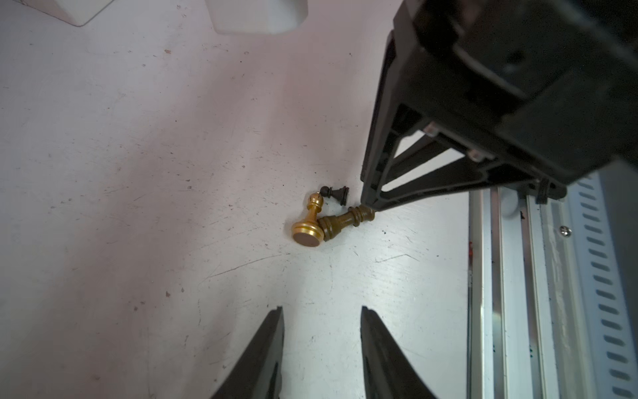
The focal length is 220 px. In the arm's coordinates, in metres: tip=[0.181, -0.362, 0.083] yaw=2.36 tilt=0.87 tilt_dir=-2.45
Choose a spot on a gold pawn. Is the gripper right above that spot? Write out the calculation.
Gold pawn: pixel (306, 230)
Where the gripper would land: (309, 311)
Error right in the picture ≈ -0.004 m
Error up in the picture ≈ 0.050 m
Picture right, in the arm's axes = (cos(yaw), sin(yaw)) = (cos(2.36), sin(2.36)) = (-0.710, 0.704)
Picture up, in the arm's axes = (-sin(yaw), cos(yaw)) = (-0.704, -0.710)
Move = error right × picture right + error up × picture up = -0.004 × (-0.710, 0.704) + 0.050 × (-0.704, -0.710) = (-0.032, -0.038) m
New position = tip + move = (0.181, -0.362) + (-0.032, -0.038) = (0.149, -0.400) m
Distance to move = √((-0.032)² + (-0.038)²) = 0.050 m
Lined up (within 0.02 m)? 0.050 ≥ 0.02, so no
